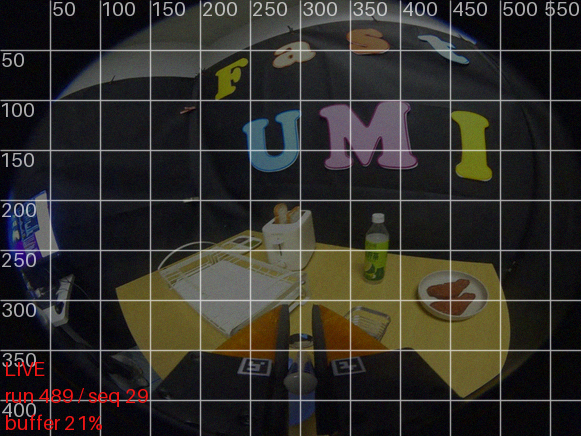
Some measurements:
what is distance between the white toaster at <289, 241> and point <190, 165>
96.2 centimeters

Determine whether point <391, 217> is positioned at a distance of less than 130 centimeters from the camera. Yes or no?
yes

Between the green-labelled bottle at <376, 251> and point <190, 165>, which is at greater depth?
point <190, 165>

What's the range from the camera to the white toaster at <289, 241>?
55.1 centimeters

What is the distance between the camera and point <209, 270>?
63.9 centimeters

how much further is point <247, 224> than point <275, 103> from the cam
34.8 centimeters

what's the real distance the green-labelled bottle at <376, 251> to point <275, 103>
78.0 centimeters

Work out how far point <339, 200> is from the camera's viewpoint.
74.3 centimeters

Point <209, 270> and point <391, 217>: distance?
69.2 centimeters

